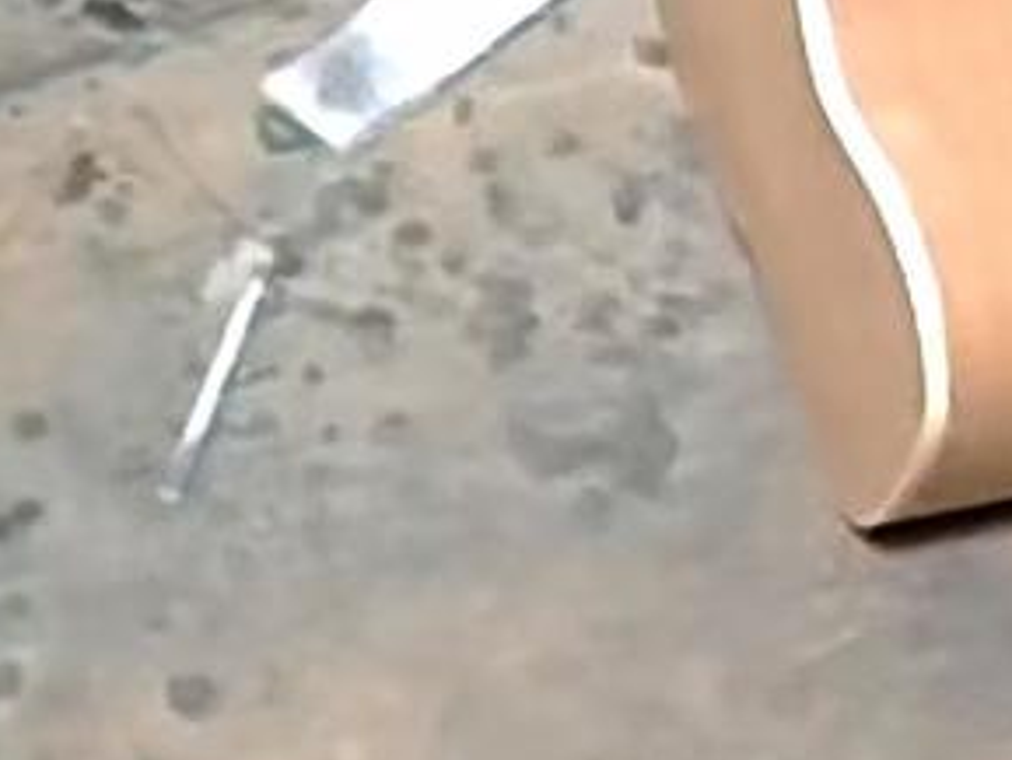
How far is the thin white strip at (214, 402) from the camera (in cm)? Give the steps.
Endpoints: (261, 271), (167, 503)
Physical size ~ 7.3 cm
Size in the image = sqrt((261 - 167)**2 + (503 - 271)**2) = 250 px
Focal length ~ 2340 px
Depth = focal length * physical size / size in the image = 2340 * 7.3 / 250 = 68.3 cm
